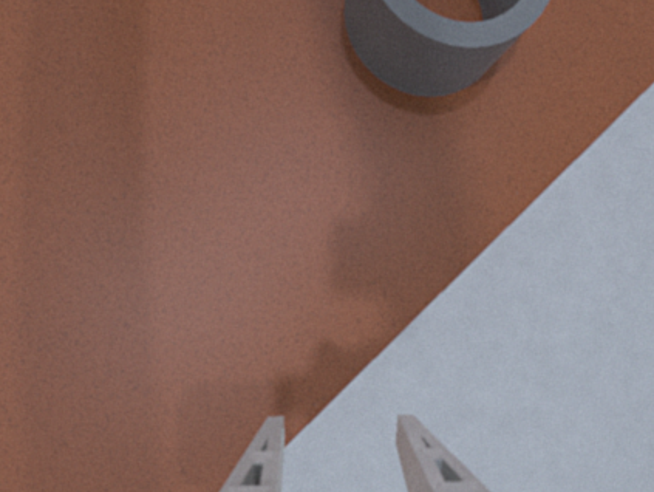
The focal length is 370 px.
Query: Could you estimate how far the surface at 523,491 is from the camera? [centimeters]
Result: 108.9 centimeters
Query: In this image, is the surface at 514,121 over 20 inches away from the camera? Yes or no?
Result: no
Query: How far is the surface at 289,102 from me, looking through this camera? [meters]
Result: 0.223 meters
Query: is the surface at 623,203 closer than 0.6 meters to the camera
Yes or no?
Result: no
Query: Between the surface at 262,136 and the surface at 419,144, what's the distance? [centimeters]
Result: 9.4 centimeters
